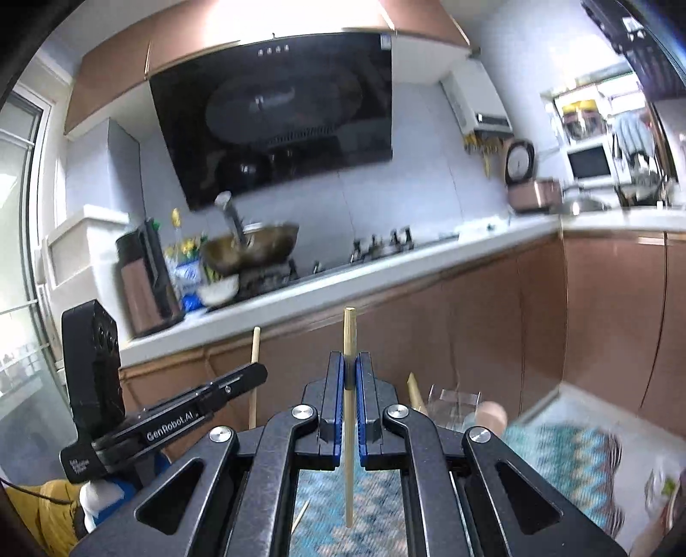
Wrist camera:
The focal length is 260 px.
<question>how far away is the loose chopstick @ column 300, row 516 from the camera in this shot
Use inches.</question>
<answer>12.9 inches</answer>
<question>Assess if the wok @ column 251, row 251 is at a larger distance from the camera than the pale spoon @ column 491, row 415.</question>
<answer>Yes</answer>
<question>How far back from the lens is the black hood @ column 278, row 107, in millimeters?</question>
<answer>692 millimeters</answer>
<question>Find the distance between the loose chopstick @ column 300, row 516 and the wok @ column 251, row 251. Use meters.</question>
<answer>0.617 meters</answer>
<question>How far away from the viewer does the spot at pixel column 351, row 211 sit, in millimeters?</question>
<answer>1106 millimeters</answer>
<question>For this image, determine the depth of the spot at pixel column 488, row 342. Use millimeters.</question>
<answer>675 millimeters</answer>
